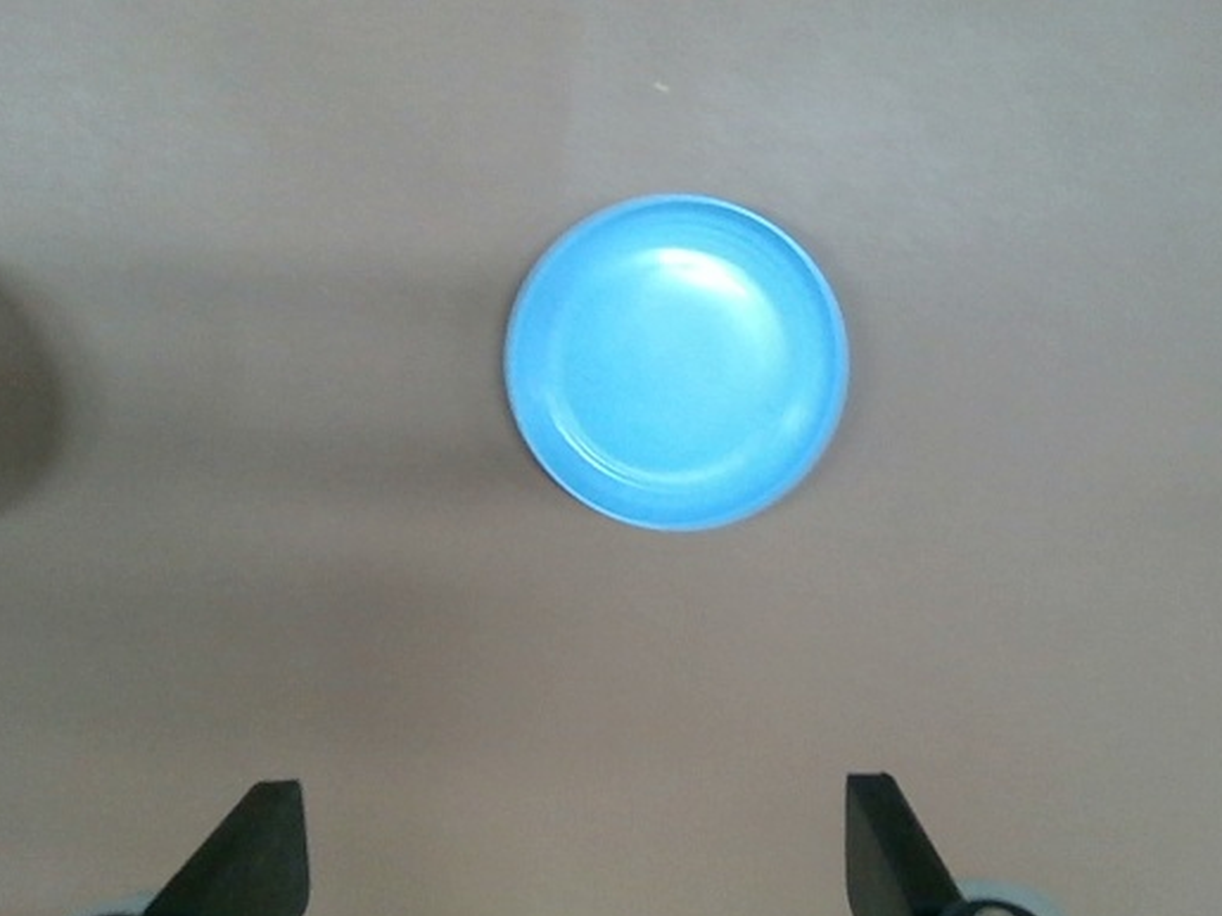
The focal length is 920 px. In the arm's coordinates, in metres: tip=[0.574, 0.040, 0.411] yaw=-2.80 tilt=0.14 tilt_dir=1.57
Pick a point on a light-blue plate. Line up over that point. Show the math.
Light-blue plate: pixel (677, 359)
Going straight down, the gripper lands at: (644, 389)
Offset right in the picture ≈ 0.019 m
Offset up in the picture ≈ 0.019 m
Picture right, in the arm's axes = (cos(yaw), sin(yaw)) = (cos(-2.80), sin(-2.80)) = (-0.942, -0.335)
Picture up, in the arm's axes = (-sin(yaw), cos(yaw)) = (0.335, -0.942)
Move = offset right · picture right + offset up · picture up = 0.019 · (-0.942, -0.335) + 0.019 · (0.335, -0.942) = (-0.012, -0.024) m
Goal = tip + move = (0.574, 0.040) + (-0.012, -0.024) = (0.562, 0.016) m
Length of the move = √((-0.012)² + (-0.024)²) = 0.027 m
Lined up already (within 0.02 m)? 0.027 ≥ 0.02, so no
